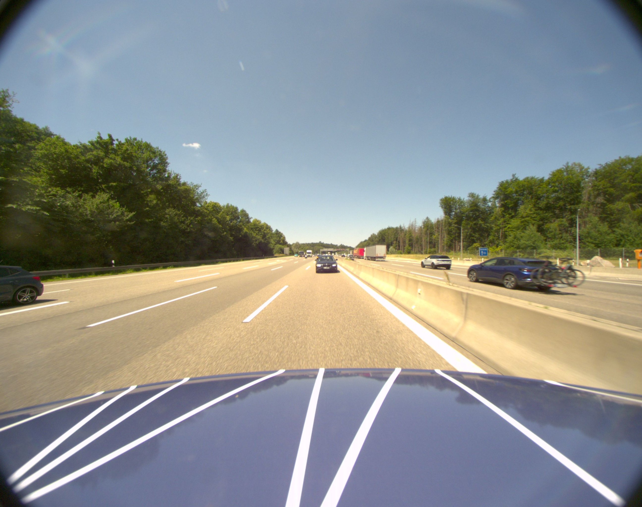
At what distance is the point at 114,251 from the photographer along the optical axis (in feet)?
86.7

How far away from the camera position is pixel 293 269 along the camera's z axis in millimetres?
23402

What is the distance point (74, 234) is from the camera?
74.1ft

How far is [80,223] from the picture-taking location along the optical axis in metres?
22.5

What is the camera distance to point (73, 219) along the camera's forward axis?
2114 centimetres

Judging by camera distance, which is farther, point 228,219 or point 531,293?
point 228,219

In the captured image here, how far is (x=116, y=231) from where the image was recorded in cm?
2515

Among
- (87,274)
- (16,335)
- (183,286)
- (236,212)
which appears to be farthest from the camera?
(236,212)

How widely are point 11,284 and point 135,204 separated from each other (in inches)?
1001

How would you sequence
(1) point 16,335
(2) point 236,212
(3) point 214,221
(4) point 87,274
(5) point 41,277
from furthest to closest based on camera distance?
(2) point 236,212 > (3) point 214,221 > (4) point 87,274 > (5) point 41,277 > (1) point 16,335

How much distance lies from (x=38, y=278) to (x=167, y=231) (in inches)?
1181

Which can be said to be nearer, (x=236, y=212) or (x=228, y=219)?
(x=228, y=219)

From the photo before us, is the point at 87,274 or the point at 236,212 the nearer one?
the point at 87,274

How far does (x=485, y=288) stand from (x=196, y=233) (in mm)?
45304

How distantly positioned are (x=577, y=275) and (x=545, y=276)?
1.15 metres

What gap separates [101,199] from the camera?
2396 centimetres

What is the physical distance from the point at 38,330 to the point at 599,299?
1668cm

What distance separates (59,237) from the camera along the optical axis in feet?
71.9

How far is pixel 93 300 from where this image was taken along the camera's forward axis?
30.0 ft

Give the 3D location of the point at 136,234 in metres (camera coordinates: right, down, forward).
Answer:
(-23.81, -2.80, 28.87)

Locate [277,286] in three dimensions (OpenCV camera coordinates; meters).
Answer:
(-2.34, 1.59, 11.67)

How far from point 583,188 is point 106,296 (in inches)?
3452

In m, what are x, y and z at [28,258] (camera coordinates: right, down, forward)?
(-24.55, 0.22, 18.81)
